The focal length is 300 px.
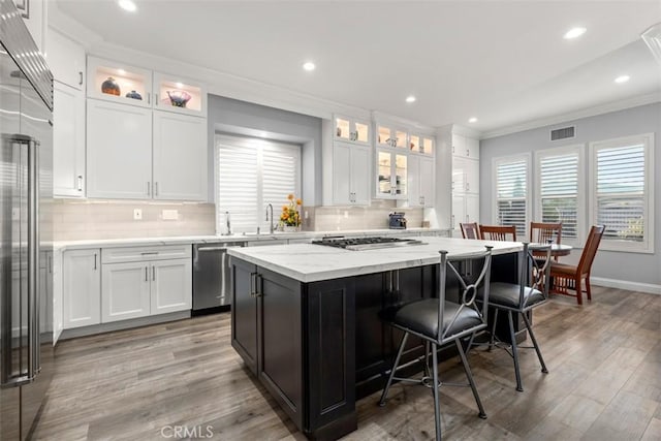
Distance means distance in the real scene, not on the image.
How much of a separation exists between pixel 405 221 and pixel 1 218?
547 cm

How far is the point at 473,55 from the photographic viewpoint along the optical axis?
340 centimetres

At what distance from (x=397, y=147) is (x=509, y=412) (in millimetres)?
4689

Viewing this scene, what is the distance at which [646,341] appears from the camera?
284cm

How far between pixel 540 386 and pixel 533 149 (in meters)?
5.19

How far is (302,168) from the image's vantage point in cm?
525

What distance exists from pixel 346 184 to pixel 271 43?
2442 mm

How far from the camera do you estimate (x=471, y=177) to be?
6.58 meters

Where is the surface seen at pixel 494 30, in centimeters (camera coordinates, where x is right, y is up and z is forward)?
(157, 182, 293)

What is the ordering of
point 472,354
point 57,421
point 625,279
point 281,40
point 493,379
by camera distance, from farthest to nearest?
point 625,279, point 281,40, point 472,354, point 493,379, point 57,421

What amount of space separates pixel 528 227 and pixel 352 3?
5387 mm

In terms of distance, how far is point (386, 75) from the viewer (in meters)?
3.93

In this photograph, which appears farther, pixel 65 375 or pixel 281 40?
pixel 281 40

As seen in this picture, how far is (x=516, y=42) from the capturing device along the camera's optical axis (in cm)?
314

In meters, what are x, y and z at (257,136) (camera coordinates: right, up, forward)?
(-1.12, 1.29, 4.70)

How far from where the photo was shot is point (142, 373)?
2277 mm

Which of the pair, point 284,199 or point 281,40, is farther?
point 284,199

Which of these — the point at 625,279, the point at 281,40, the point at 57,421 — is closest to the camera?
the point at 57,421

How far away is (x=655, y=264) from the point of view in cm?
454

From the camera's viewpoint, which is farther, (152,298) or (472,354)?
(152,298)

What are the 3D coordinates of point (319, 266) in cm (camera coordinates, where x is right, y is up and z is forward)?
(-6, -24, 156)

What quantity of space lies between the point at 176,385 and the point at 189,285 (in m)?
1.52

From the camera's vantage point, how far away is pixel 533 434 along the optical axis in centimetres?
162
